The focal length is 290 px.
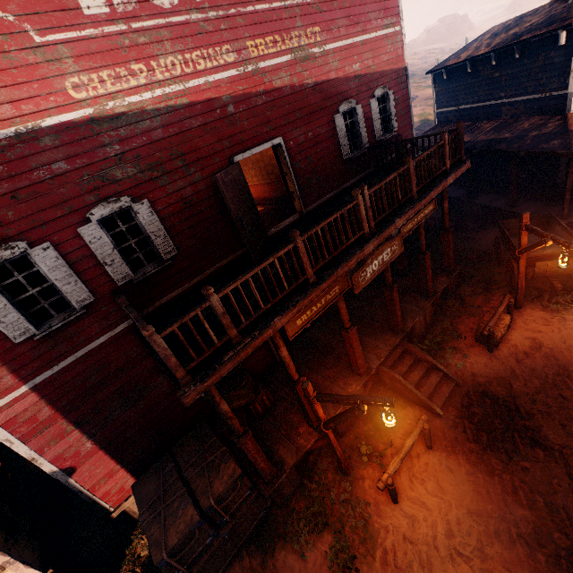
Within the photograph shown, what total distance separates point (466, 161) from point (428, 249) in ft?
20.7

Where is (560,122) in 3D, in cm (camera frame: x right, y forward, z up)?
(1049, 1098, 630)

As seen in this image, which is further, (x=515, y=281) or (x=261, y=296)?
(x=515, y=281)

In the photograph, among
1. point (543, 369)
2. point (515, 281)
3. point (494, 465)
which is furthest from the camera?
point (515, 281)

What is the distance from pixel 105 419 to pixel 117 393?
65 centimetres

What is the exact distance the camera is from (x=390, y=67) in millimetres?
10547

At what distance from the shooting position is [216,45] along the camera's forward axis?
6672 millimetres

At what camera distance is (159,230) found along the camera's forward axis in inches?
261

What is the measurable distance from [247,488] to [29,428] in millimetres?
4711

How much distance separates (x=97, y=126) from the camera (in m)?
5.59

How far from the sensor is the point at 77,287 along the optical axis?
5.85 metres

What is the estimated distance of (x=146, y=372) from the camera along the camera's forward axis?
711 cm

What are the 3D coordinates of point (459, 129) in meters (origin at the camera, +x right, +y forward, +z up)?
(5.02, 8.30, 4.55)

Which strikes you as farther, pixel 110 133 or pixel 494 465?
pixel 494 465

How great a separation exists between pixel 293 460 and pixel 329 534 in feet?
5.19

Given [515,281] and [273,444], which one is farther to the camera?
[515,281]

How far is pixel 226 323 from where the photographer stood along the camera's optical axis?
15.2ft

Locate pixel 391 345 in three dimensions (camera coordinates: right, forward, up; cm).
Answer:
(321, 875, -179)

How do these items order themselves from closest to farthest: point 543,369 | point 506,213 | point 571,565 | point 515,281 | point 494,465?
point 571,565
point 494,465
point 543,369
point 515,281
point 506,213

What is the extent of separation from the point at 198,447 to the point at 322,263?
5437 millimetres

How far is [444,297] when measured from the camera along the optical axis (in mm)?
11117

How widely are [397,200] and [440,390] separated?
209 inches

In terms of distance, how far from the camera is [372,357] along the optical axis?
8.59m
